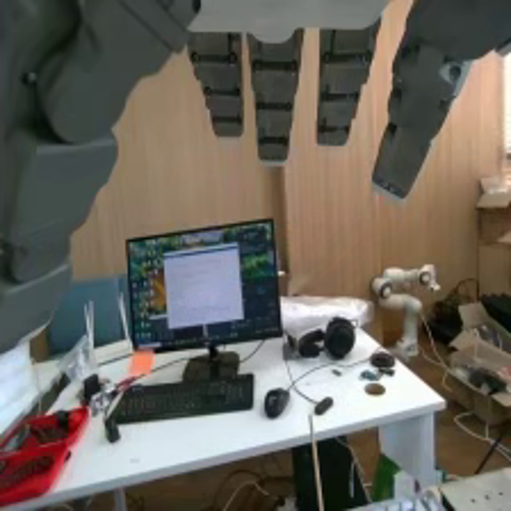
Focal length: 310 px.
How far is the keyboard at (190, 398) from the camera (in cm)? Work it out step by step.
Real span: about 43.5 cm
Edges: (116, 406), (252, 392)
Apparent span = sqrt((252 - 116)^2 + (406 - 392)^2) = 137 px
Distance from the camera = focal length * real span / apparent span = 310 * 43.5 / 137 = 98.4 cm
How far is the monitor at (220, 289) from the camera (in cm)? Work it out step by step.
Real span: about 53.8 cm
Edges: (130, 300), (278, 282)
Apparent span = sqrt((278 - 130)^2 + (300 - 282)^2) = 149 px
Distance from the camera = focal length * real span / apparent span = 310 * 53.8 / 149 = 111.9 cm
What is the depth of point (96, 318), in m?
2.469
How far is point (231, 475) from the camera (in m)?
1.721
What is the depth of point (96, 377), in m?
1.103
